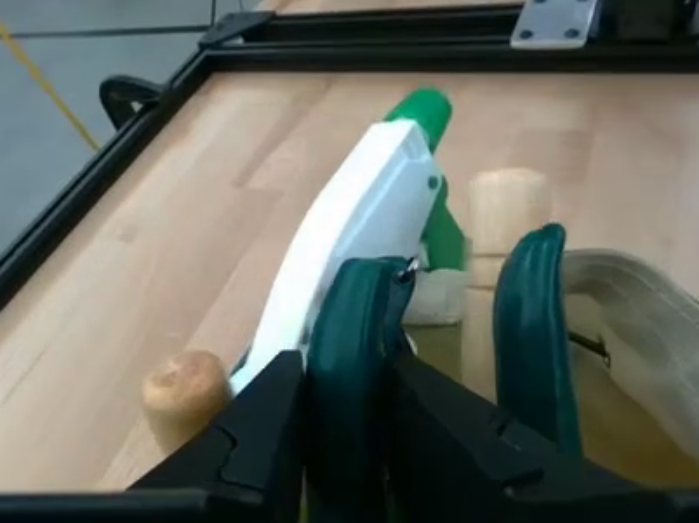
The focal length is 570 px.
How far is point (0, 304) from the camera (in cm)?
39.8
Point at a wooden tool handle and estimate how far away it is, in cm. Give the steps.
Pixel: (186, 393)
Opposite edges: (150, 423), (222, 363)
Span in pixels = √((222 - 150)² + (423 - 363)²) = 94 px
Physical span ≈ 1.6 cm
Depth = focal length × physical span / span in pixels = 570 × 1.6 / 94 = 9.7 cm
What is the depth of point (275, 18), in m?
0.55
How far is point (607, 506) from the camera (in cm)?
4.1
